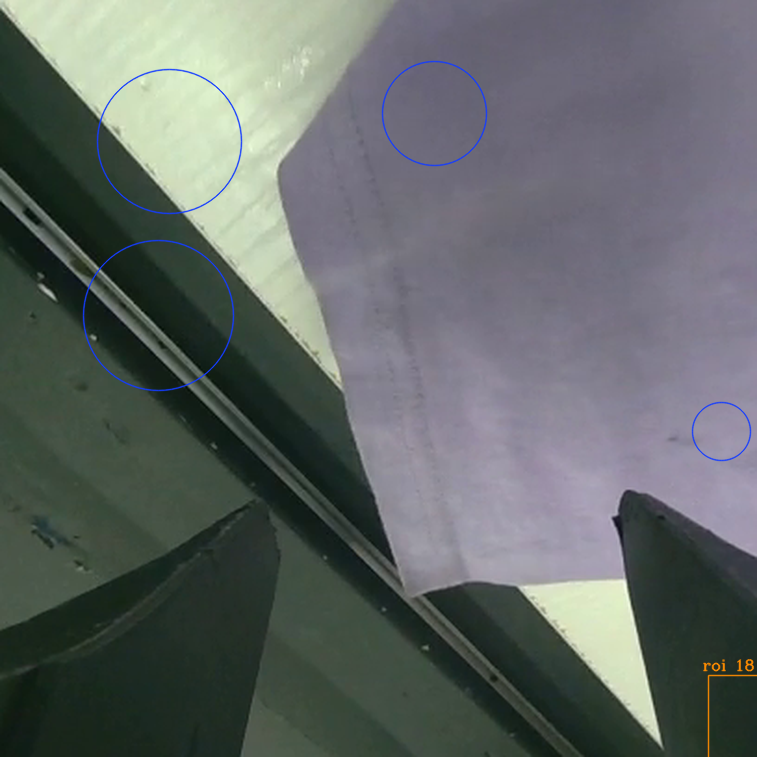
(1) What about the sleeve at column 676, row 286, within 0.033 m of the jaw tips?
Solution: no
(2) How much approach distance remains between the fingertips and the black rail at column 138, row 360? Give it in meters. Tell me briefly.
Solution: The black rail at column 138, row 360 is 0.049 m ahead.
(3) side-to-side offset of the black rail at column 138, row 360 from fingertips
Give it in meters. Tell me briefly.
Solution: Maybe 0.079 m left.
